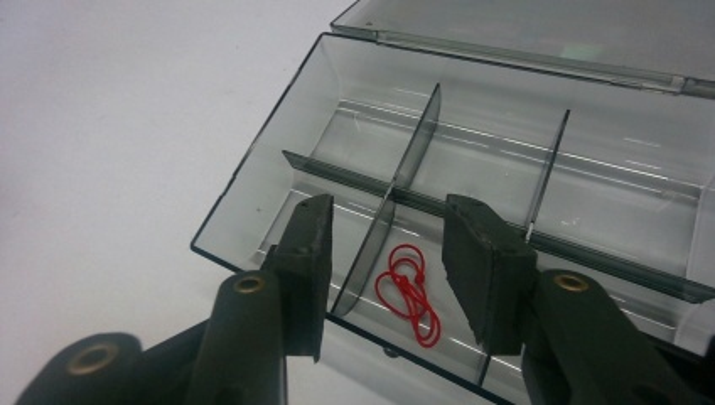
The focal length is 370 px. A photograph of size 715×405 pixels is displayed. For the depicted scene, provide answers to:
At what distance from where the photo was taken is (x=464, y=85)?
0.598 feet

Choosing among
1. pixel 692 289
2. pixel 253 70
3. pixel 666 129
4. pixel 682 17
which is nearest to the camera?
pixel 692 289

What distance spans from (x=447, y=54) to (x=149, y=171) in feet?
0.633

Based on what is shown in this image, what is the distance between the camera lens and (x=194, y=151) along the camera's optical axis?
0.760 feet

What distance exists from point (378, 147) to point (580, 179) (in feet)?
0.322

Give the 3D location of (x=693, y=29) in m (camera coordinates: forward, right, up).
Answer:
(0.183, 0.169, 0.086)

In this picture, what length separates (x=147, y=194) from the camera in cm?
22.6

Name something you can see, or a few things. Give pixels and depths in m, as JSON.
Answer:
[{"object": "upright divider", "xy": [371, 253], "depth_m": 0.164}]

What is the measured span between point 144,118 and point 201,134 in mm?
54

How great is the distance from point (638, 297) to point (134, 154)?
28.7 centimetres

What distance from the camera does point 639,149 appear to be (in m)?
0.165

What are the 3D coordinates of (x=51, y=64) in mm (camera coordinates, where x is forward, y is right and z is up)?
(313, -263, 118)

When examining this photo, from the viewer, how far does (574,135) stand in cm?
17.4

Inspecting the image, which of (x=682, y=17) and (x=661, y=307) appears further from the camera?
(x=682, y=17)

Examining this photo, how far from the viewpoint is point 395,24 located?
0.659ft

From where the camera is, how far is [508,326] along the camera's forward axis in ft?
0.248

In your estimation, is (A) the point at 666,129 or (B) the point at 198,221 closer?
(A) the point at 666,129

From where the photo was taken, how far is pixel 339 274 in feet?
0.577
